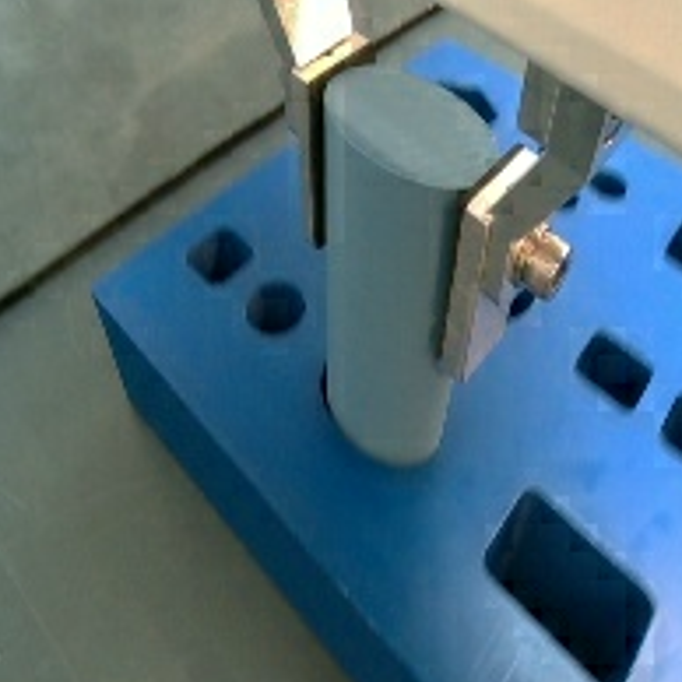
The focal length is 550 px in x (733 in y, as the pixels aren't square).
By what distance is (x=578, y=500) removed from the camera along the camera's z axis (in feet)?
0.539

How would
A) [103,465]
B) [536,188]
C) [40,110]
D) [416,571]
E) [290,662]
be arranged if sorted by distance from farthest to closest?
[40,110] → [103,465] → [290,662] → [416,571] → [536,188]

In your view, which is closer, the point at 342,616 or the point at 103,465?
the point at 342,616

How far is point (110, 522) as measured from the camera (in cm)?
21.6

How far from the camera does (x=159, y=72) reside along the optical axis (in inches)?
12.91

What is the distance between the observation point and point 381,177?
119mm

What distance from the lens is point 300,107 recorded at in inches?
5.27

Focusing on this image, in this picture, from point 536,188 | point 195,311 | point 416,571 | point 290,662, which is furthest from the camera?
point 195,311

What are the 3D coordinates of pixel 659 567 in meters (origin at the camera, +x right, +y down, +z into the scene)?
(0.092, 0.049, 0.152)

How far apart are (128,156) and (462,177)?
24.8cm

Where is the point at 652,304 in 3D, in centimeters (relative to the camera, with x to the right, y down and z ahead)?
(12.2, -1.1, 21.1)

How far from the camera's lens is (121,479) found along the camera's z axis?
22.6cm

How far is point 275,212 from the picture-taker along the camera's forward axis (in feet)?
0.785

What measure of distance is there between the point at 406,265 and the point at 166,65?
25.6cm

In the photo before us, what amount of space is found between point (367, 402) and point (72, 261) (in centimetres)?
21.0

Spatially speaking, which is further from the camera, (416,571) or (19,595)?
(19,595)

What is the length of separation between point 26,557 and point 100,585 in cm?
3.2

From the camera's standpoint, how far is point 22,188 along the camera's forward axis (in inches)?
11.19

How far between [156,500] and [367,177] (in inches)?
5.84

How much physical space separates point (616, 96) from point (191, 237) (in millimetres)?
188

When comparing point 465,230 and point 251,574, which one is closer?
point 465,230

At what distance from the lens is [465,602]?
0.148 metres

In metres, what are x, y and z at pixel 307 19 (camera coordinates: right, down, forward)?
(-0.008, -0.056, 0.131)
